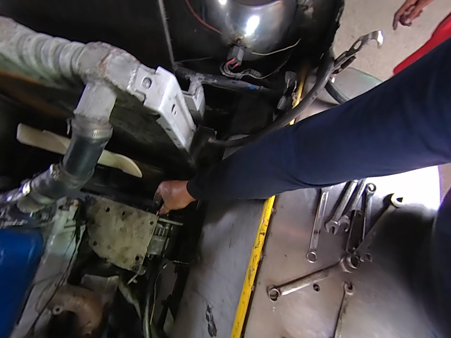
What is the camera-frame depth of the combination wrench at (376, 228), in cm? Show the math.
Edges: (400, 196), (358, 259)
Physical span parallel to the image plane ≈ 14.1 cm
Span in the image = √((400 - 358)² + (259 - 196)²) = 76 px
Focal length ≈ 190 px
Distance = focal length · physical span / span in the image = 190 · 14.1 / 76 = 35.2 cm
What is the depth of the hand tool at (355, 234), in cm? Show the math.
Edges: (358, 209), (351, 253)
Physical span parallel to the image plane ≈ 8.2 cm
Span in the image = √((358 - 351)² + (253 - 209)²) = 45 px
Distance = focal length · physical span / span in the image = 190 · 8.2 / 45 = 34.6 cm
